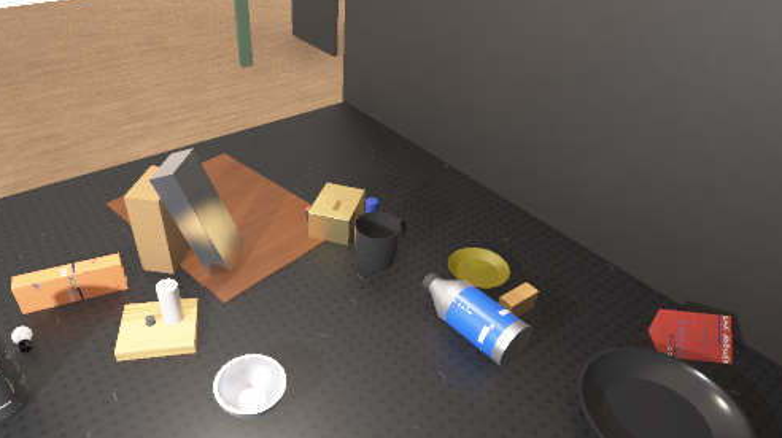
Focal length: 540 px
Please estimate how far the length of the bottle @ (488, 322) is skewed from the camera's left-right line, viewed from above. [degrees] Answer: 47
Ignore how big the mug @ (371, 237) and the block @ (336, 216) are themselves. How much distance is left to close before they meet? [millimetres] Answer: 19
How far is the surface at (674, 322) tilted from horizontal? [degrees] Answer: 42
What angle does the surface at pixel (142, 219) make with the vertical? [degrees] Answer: 0
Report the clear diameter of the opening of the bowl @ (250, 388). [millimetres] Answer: 80
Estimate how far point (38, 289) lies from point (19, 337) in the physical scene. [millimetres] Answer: 76
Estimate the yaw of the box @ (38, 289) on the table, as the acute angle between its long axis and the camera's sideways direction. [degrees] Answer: 27
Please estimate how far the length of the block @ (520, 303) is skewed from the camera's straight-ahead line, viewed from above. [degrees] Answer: 48
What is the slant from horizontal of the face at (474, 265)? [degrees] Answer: 2
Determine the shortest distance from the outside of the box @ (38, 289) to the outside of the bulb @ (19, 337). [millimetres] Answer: 45
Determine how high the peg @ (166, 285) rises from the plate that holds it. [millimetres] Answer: 63
